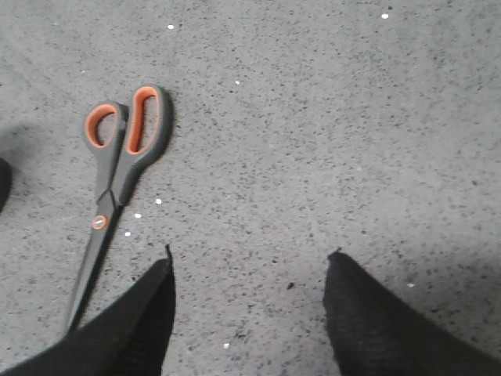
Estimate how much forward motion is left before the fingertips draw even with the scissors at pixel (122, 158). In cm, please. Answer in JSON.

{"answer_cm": 18.0}

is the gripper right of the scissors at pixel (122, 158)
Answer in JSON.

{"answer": true}

